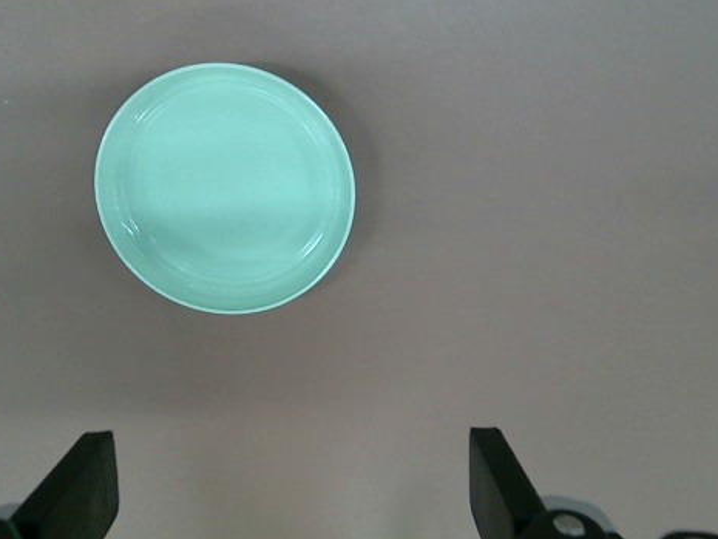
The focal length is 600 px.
alignment move for the mint green plate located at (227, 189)?
A) left: 7 cm, up: 5 cm B) left: 7 cm, down: 5 cm C) right: 7 cm, down: 5 cm D) right: 7 cm, up: 5 cm
Answer: A) left: 7 cm, up: 5 cm
how far is the mint green plate in front of gripper along the direction its pointing
A) 32 cm B) 58 cm
Answer: A) 32 cm
